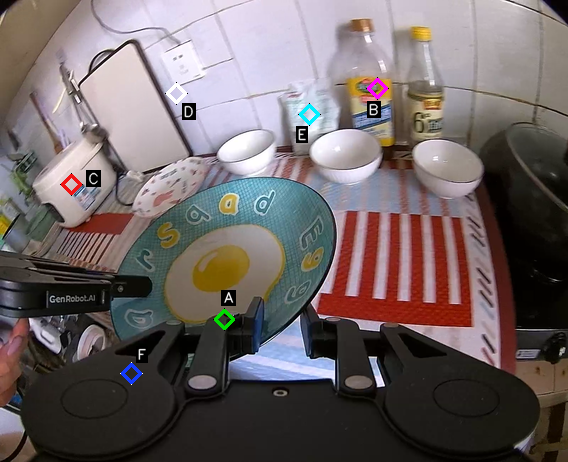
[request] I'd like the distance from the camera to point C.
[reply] Approx. 56.9 cm.
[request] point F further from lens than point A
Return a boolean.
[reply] False
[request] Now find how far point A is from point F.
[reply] Approx. 4.4 cm.
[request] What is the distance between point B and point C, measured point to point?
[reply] Approx. 78.5 cm.
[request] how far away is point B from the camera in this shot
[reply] Approx. 34.4 cm.
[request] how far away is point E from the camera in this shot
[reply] Approx. 45.6 cm.
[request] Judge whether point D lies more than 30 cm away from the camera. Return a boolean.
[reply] True
